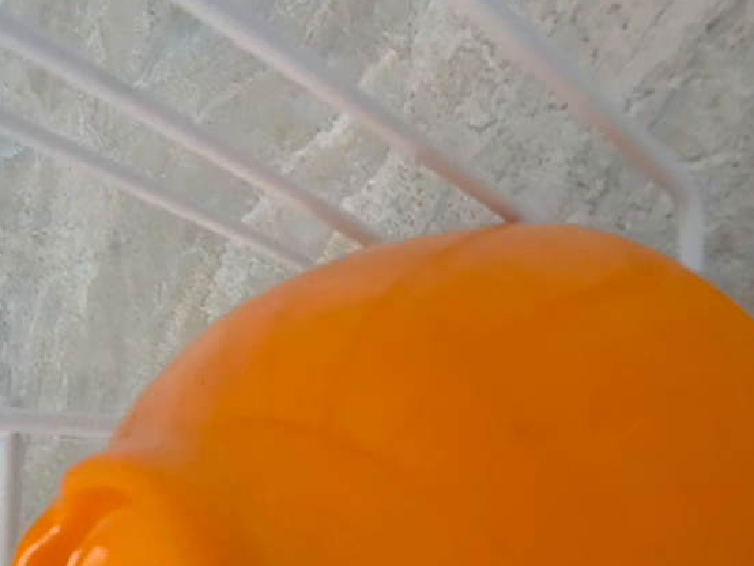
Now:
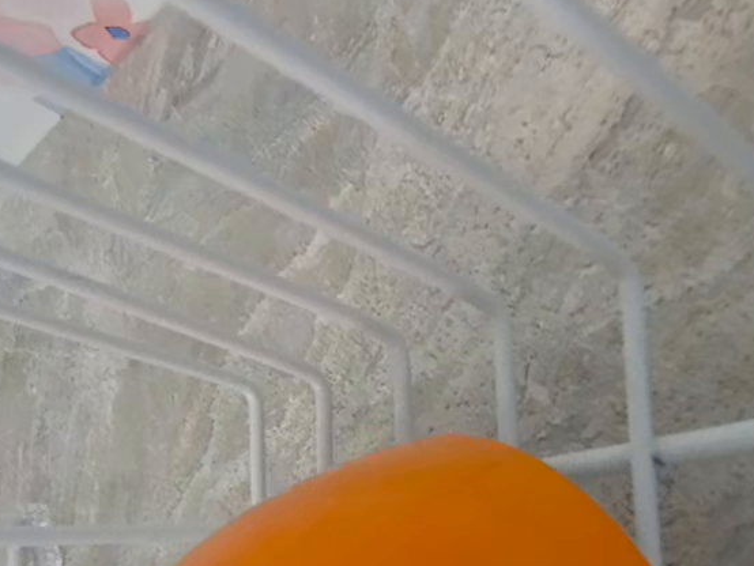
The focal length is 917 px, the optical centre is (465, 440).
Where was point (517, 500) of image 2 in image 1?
moved
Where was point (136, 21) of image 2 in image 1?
out of view
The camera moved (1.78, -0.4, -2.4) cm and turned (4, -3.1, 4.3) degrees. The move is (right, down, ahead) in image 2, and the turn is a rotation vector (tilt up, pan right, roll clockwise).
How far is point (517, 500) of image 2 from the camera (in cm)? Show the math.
In image 1: it moved, so can't triangulate
Estimated depth: about 10.7 cm
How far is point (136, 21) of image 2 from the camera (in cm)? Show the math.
In image 1: out of view, so can't triangulate
Estimated depth: about 35.1 cm
